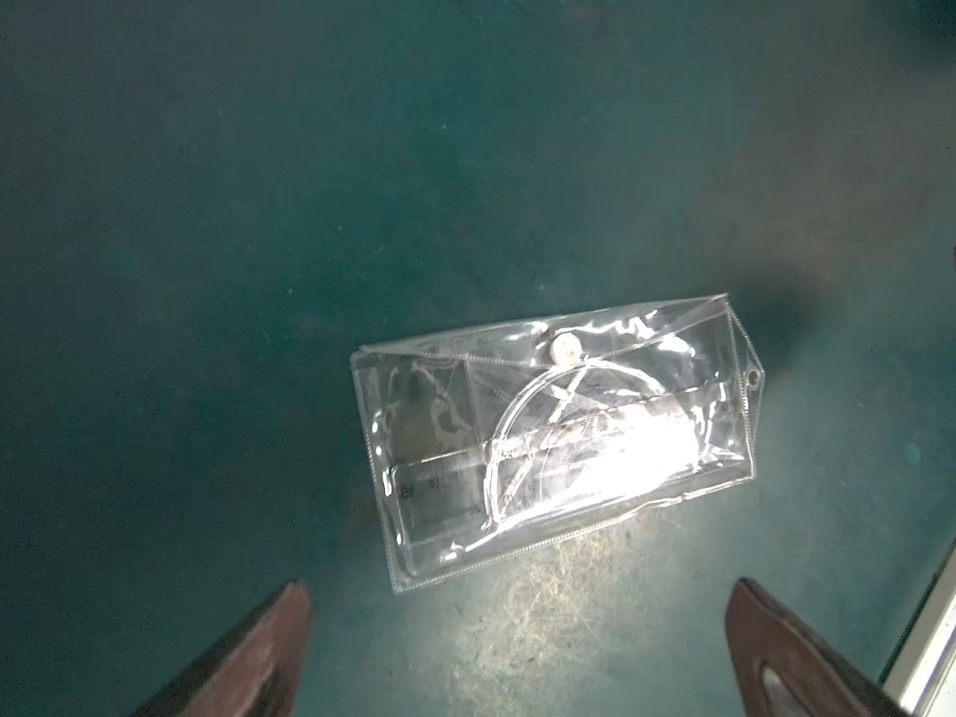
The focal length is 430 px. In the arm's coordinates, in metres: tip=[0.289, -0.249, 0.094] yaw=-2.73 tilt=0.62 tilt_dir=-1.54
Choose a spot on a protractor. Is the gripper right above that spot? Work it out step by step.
Protractor: at (587, 423)
Spot straight below the gripper: (466, 526)
Gap right in the picture ~ 0.053 m
Gap up in the picture ~ 0.038 m
Picture right, in the arm's axes = (cos(yaw), sin(yaw)) = (cos(-2.73), sin(-2.73)) = (-0.916, -0.400)
Picture up, in the arm's axes = (-sin(yaw), cos(yaw)) = (0.400, -0.916)
Move = gap right * picture right + gap up * picture up = 0.053 * (-0.916, -0.400) + 0.038 * (0.400, -0.916) = (-0.033, -0.056) m
Target = tip + move = (0.289, -0.249) + (-0.033, -0.056) = (0.256, -0.305) m
Distance to move = sqrt((-0.033)**2 + (-0.056)**2) = 0.065 m
Lined up (within 0.02 m)? 0.065 >= 0.02, so no
